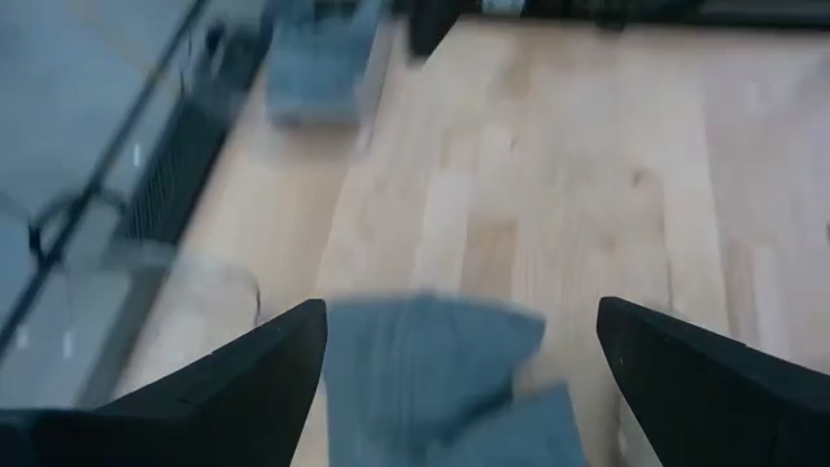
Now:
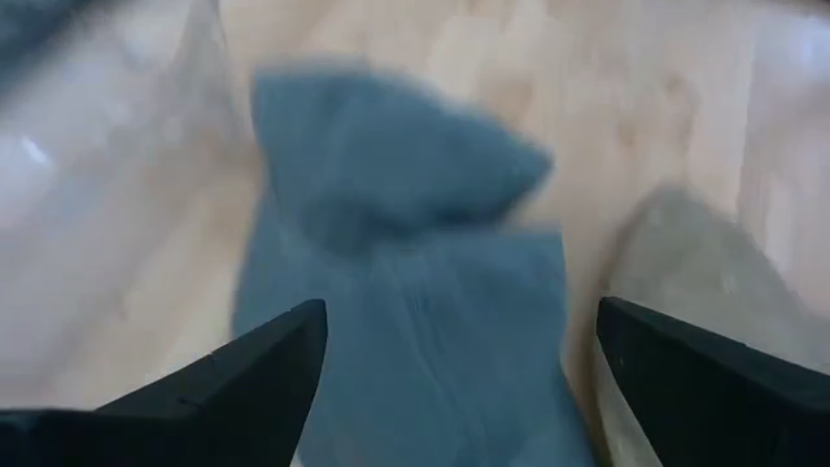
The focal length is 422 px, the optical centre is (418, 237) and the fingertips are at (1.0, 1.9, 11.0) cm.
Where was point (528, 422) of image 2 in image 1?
out of view
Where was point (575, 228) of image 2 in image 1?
[578, 373]
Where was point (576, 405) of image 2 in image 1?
out of view
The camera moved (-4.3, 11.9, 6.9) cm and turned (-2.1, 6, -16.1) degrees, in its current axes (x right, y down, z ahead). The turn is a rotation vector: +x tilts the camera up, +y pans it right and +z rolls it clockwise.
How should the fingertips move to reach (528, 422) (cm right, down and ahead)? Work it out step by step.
In image 1: out of view, so can't triangulate
Estimated depth: about 24.6 cm
Right of the camera = (x - centre x) * depth / focal length = (528 - 418) * 24.6 / 422 = 6.4 cm
Down from the camera = (y - centre y) * depth / focal length = (422 - 237) * 24.6 / 422 = 10.8 cm
From the fingertips = (right, down, depth) - fingertips = (6.4, 10.8, 24.6) - (1.0, 1.9, 11.0) = (5.4, 8.9, 13.6) cm
Between the fingers? no
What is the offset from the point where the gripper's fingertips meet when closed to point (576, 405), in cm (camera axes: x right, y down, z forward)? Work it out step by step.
In image 1: out of view, so can't triangulate
Estimated depth: about 25.4 cm
Right of the camera = (x - centre x) * depth / focal length = (576 - 418) * 25.4 / 422 = 9.5 cm
Down from the camera = (y - centre y) * depth / focal length = (405 - 237) * 25.4 / 422 = 10.1 cm
From the fingertips = (right, down, depth) - fingertips = (9.5, 10.1, 25.4) - (1.0, 1.9, 11.0) = (8.5, 8.2, 14.4) cm
Between the fingers? no
